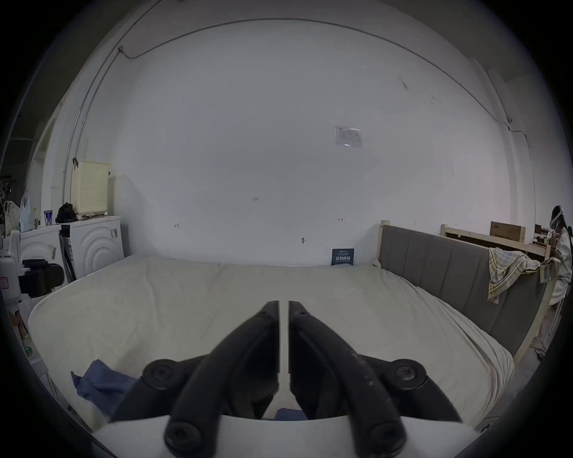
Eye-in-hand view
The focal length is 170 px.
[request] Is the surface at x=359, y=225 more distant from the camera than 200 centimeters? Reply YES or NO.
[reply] NO
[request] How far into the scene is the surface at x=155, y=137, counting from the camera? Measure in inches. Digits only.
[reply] 41.1
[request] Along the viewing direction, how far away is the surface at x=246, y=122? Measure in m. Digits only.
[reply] 1.069
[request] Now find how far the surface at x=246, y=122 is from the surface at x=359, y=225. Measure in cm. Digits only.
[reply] 114.5
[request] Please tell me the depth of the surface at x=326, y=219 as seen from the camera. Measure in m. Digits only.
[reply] 1.179
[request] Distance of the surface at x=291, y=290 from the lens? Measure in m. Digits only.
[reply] 0.787
